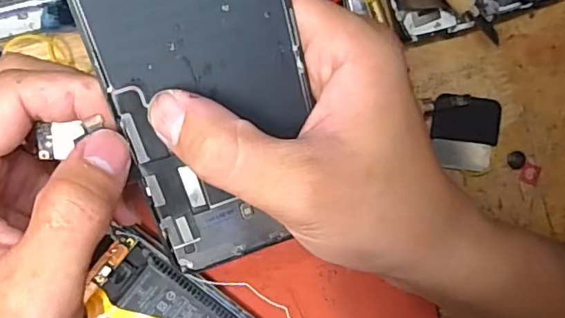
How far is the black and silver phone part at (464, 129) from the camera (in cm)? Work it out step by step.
Edge pixels: (464, 95), (464, 172)
Physical span ≈ 4.4 cm
Span in the image = 172 - 95 = 77 px
Focal length ≈ 530 px
Depth = focal length * physical span / span in the image = 530 * 4.4 / 77 = 30.3 cm
